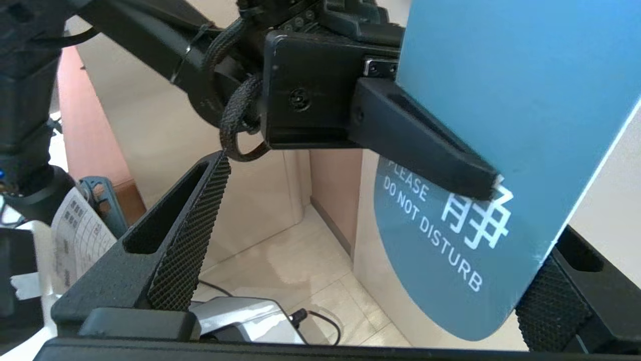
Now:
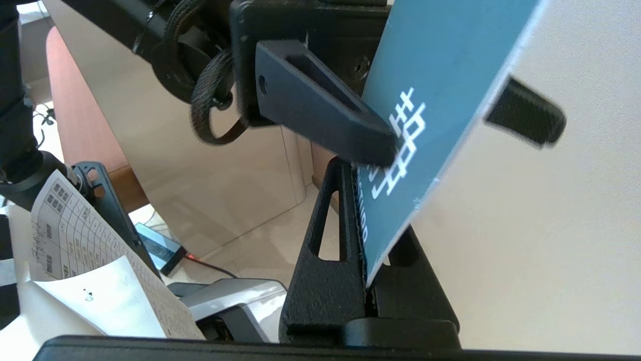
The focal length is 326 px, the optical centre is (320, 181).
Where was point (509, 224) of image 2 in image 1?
hidden
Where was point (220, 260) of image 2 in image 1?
[216, 277]
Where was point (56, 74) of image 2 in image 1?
[65, 89]
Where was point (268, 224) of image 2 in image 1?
[265, 243]
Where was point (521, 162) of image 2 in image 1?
hidden
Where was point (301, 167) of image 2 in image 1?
[300, 188]
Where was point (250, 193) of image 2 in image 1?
[249, 212]
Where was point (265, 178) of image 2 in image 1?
[264, 197]
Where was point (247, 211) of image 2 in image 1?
[245, 230]
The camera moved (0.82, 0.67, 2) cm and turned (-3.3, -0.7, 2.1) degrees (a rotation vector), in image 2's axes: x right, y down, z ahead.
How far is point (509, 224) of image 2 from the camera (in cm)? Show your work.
In image 1: hidden, so can't triangulate
Estimated depth ~ 42.1 cm
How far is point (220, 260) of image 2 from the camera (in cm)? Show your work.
In image 1: (216, 277)
Lens distortion: small
With the camera's turn undone = (216, 277) rotated by (3.3, 0.7, -2.1) degrees = (225, 260)
Disparity in x = 225 - 220 = 5 px, too small to triangulate
Estimated depth ~ 100.3 cm
